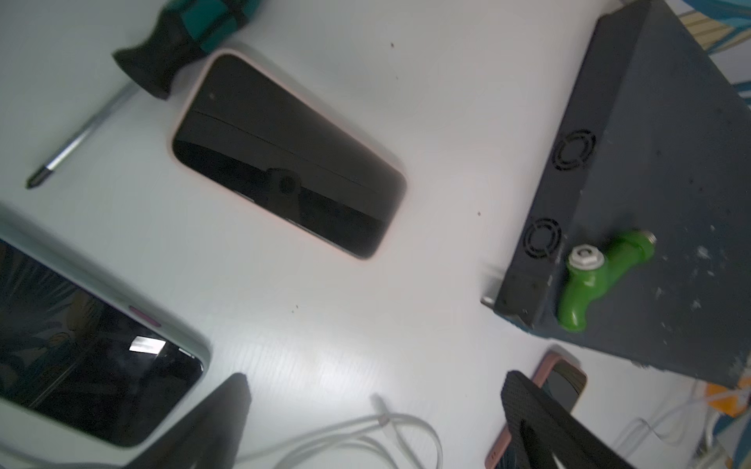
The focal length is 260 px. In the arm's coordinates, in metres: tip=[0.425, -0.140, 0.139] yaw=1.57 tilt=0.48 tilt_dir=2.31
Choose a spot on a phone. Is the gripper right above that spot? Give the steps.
Phone: at (251, 137)
Spot straight below the gripper: (320, 280)
Error right in the picture ≈ -0.041 m
Error up in the picture ≈ 0.096 m
Picture right, in the arm's axes = (cos(yaw), sin(yaw)) = (cos(1.57), sin(1.57)) = (0.001, 1.000)
Picture up, in the arm's axes = (-sin(yaw), cos(yaw)) = (-1.000, 0.001)
Move = error right · picture right + error up · picture up = -0.041 · (0.001, 1.000) + 0.096 · (-1.000, 0.001) = (-0.096, -0.041) m
Target = tip + move = (0.425, -0.140) + (-0.096, -0.041) = (0.329, -0.181) m
Length of the move = √((-0.096)² + (-0.041)²) = 0.104 m
Lined up (within 0.02 m)? 0.104 ≥ 0.02, so no
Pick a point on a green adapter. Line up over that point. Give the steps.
Green adapter: at (595, 271)
Spot straight below the gripper: (320, 280)
Error right in the picture ≈ 0.201 m
Error up in the picture ≈ 0.005 m
Picture right, in the arm's axes = (cos(yaw), sin(yaw)) = (cos(1.57), sin(1.57)) = (0.001, 1.000)
Picture up, in the arm's axes = (-sin(yaw), cos(yaw)) = (-1.000, 0.001)
Move = error right · picture right + error up · picture up = 0.201 · (0.001, 1.000) + 0.005 · (-1.000, 0.001) = (-0.005, 0.201) m
Target = tip + move = (0.425, -0.140) + (-0.005, 0.201) = (0.420, 0.061) m
Length of the move = √((-0.005)² + 0.201²) = 0.201 m
Lined up before the move (within 0.02 m)? 0.201 ≥ 0.02, so no
